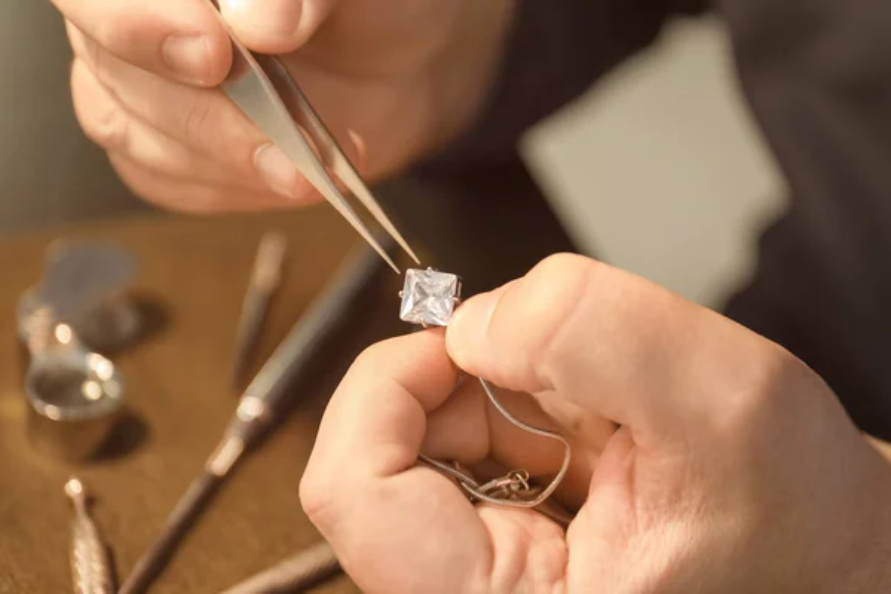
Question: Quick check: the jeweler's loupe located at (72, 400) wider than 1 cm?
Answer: yes

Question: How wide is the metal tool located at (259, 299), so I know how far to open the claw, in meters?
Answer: 0.007

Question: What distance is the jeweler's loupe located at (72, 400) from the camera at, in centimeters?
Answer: 39.3

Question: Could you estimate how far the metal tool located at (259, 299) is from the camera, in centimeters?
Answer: 43.0

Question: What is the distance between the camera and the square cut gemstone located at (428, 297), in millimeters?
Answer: 317

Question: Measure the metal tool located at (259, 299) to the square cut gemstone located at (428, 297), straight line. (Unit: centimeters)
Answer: 12.2

